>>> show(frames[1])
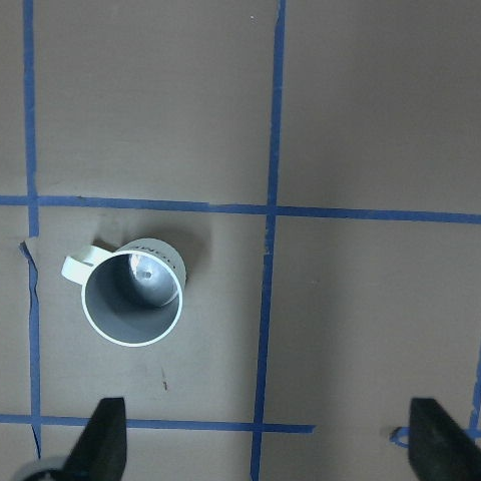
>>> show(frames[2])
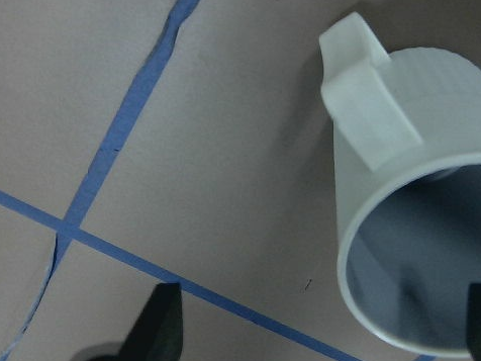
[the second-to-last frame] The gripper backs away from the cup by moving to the right.
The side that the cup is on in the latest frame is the right.
